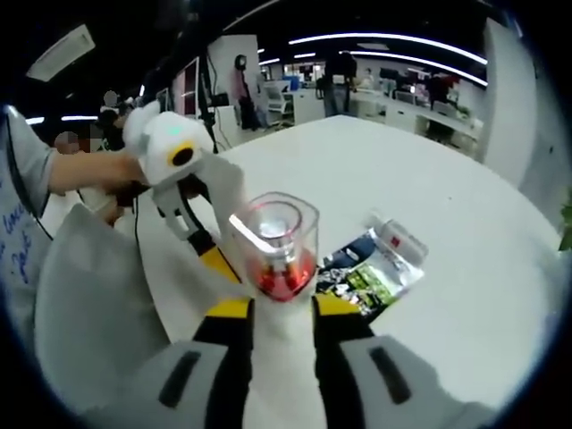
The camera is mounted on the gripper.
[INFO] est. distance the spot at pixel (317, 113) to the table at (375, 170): 246 cm.
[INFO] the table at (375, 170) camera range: 45 cm.
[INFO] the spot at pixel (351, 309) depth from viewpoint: 9 cm.
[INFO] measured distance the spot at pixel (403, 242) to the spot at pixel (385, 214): 9 cm.
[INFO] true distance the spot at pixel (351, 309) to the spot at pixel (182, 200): 18 cm.
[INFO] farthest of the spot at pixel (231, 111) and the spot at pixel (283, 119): The spot at pixel (283, 119).
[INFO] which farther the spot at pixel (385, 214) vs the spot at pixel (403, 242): The spot at pixel (385, 214).
